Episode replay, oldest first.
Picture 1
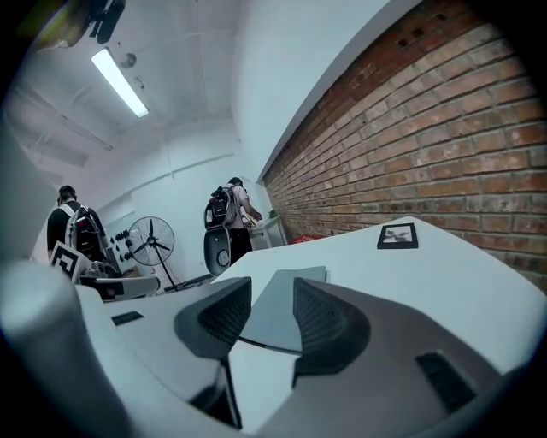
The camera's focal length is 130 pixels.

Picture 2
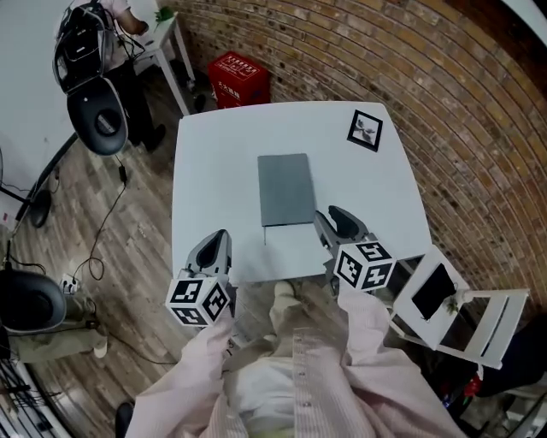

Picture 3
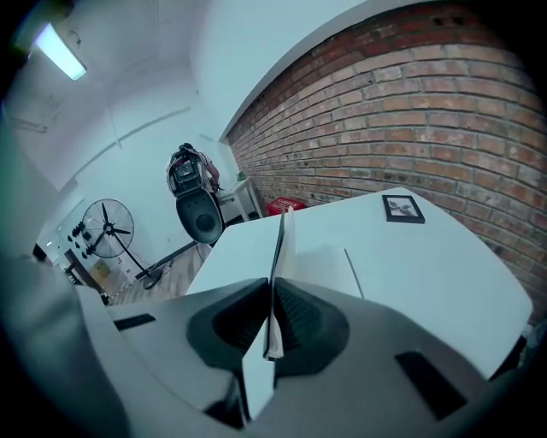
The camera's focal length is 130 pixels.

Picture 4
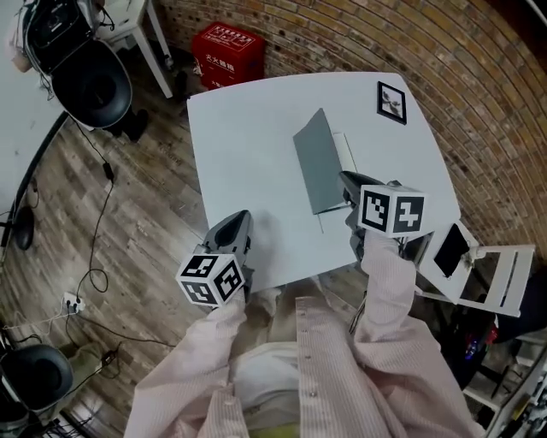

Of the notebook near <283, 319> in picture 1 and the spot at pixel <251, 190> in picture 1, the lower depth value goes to the notebook near <283, 319> in picture 1.
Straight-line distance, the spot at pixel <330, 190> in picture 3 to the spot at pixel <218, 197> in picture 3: 1.08 meters.
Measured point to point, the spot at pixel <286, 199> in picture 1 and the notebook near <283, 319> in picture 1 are 1.43 meters apart.
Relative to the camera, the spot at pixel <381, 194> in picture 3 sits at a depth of 0.40 meters.
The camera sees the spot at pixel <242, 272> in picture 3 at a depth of 0.31 meters.
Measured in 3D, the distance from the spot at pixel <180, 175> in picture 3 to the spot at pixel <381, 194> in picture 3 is 1.38 meters.
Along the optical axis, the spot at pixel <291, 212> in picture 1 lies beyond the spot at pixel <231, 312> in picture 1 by 1.48 meters.
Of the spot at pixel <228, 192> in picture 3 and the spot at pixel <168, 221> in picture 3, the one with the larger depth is the spot at pixel <168, 221> in picture 3.
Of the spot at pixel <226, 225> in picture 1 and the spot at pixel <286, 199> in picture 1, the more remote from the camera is the spot at pixel <286, 199> in picture 1.
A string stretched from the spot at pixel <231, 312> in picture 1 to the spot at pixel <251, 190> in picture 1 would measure 2.36 meters.
